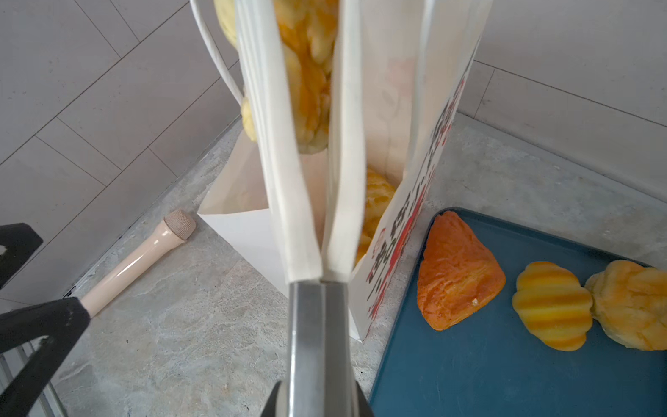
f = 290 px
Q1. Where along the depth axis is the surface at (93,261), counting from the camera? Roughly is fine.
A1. 511 mm

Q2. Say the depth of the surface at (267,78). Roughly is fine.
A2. 68 mm

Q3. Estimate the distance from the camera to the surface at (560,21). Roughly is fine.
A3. 371 mm

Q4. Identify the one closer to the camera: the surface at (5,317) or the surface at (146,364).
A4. The surface at (5,317)

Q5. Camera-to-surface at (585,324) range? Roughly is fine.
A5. 312 mm

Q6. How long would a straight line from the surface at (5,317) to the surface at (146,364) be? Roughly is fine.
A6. 336 mm

